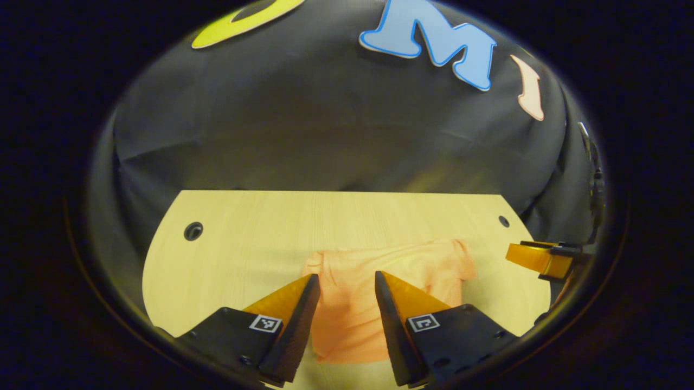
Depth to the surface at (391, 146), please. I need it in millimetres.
373
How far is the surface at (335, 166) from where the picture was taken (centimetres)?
39.5
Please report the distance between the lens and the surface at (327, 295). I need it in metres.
0.229
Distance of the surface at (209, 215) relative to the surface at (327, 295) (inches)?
13.6
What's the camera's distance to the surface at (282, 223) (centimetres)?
34.8
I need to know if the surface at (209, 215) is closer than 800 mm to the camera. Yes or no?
yes
